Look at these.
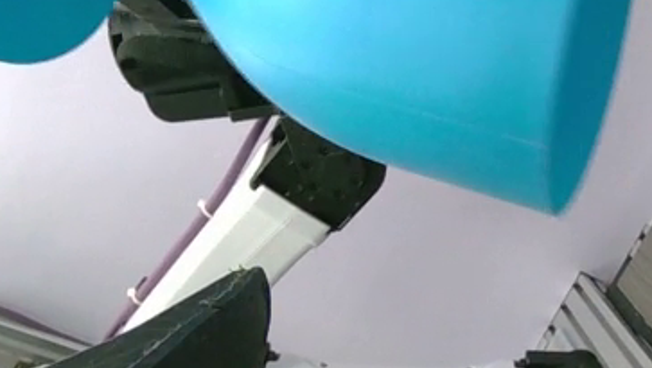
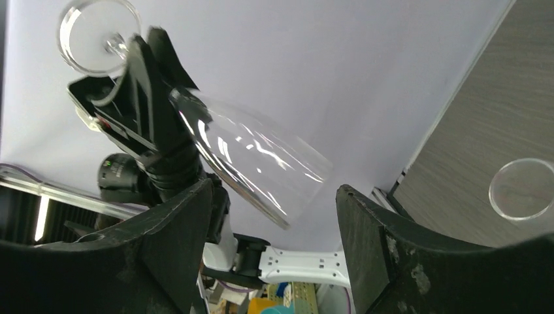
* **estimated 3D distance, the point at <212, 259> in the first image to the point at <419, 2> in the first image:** 36.5cm
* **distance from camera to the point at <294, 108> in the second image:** 68.8cm
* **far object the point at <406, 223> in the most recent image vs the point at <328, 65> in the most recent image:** the point at <328, 65> in the most recent image
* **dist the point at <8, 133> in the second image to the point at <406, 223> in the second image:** 88.2cm
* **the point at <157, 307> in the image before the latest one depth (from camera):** 51.3cm
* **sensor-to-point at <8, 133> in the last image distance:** 65.5cm
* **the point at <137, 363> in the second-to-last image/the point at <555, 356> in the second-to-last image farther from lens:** the point at <555, 356> in the second-to-last image
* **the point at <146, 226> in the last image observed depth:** 8.6cm
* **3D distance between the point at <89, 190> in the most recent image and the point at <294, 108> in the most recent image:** 57.0cm
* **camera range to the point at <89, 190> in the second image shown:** 72.5cm
